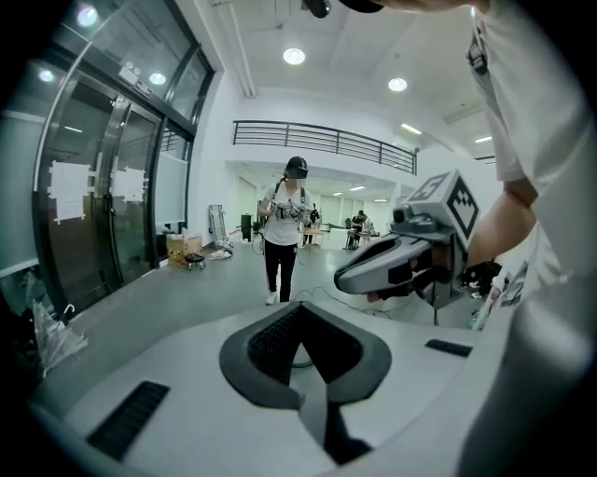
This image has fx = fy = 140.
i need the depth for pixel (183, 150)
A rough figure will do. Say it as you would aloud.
Two hundred seventeen centimetres
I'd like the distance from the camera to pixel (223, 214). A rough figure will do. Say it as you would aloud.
Three hundred seventy-six centimetres
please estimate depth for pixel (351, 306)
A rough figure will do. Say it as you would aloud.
One hundred fifty-five centimetres
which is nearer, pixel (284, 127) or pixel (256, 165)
Pixel (284, 127)
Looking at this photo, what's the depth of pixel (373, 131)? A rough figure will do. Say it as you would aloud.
Three hundred seventy-six centimetres
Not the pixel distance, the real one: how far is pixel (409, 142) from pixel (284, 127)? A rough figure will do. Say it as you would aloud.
Four hundred seventy centimetres
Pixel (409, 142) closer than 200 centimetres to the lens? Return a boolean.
False
